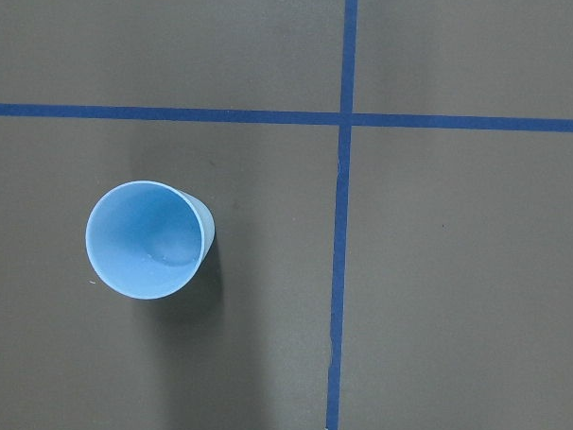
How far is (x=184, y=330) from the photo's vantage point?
1.217 ft

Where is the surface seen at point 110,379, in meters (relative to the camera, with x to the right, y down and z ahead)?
(-0.152, 0.142, 0.376)

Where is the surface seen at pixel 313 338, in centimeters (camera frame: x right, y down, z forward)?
(2.3, 10.4, 36.6)

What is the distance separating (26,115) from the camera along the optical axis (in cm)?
36.5

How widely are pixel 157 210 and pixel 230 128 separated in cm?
9.0

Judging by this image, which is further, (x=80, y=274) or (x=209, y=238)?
(x=80, y=274)

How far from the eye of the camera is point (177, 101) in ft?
1.178

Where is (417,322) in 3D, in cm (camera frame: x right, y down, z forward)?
(10.9, 9.0, 36.1)

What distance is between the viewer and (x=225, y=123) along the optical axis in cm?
35.8

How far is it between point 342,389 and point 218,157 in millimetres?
221

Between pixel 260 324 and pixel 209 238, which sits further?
pixel 260 324

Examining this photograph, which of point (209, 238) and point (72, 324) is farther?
point (72, 324)

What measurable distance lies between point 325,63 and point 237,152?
0.101 metres

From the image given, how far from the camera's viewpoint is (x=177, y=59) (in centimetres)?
35.7

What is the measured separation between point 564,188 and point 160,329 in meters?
0.353

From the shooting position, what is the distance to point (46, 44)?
0.361 meters

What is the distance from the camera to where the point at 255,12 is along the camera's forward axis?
0.352 metres

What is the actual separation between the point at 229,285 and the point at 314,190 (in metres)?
0.107

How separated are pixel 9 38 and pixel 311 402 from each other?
1.295 ft

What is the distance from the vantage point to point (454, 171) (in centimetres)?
35.2

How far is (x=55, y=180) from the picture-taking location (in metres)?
0.367
